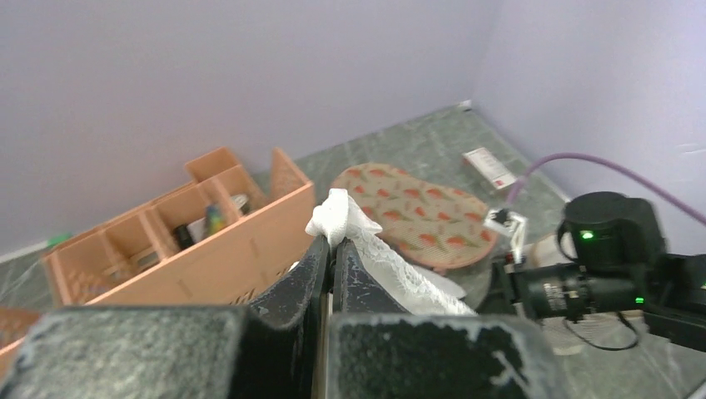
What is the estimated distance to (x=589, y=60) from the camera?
652 mm

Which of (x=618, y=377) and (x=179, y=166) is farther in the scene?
(x=179, y=166)

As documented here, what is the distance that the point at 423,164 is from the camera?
79.9 centimetres

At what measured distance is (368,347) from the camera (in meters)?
0.032

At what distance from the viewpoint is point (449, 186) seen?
2.490 feet

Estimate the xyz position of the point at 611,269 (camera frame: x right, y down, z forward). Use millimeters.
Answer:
(249, 65, 342)

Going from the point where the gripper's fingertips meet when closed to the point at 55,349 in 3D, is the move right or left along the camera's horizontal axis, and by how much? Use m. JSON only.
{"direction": "left", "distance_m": 0.020}

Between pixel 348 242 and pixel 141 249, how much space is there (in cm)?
60.8

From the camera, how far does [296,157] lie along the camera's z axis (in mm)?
799

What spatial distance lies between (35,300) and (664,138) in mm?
1074

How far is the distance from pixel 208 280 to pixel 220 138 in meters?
0.364

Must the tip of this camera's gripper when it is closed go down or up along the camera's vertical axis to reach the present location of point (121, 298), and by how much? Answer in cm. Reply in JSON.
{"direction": "down", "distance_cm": 6.9}

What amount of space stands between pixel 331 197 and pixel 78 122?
0.573 meters

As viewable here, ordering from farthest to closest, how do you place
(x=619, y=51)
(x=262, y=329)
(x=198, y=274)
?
(x=619, y=51) → (x=198, y=274) → (x=262, y=329)

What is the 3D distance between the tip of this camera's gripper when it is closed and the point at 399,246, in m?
0.490

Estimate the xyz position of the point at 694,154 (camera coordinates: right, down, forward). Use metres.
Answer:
(0.544, -0.076, 0.565)

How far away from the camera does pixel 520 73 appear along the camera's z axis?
0.792m

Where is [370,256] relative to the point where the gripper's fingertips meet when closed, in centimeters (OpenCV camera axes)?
(1.5, 0.8, 1.6)

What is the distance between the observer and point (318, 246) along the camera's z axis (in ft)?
0.418

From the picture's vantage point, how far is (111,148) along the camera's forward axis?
586 mm

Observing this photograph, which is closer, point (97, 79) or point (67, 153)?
point (97, 79)

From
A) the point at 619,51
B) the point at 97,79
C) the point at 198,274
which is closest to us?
the point at 198,274

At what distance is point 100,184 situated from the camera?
2.035ft

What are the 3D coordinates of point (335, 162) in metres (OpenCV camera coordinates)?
(-0.035, -0.087, 0.794)

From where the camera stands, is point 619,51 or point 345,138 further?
point 345,138

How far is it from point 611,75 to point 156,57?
2.478 feet

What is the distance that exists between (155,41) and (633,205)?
61.4 centimetres
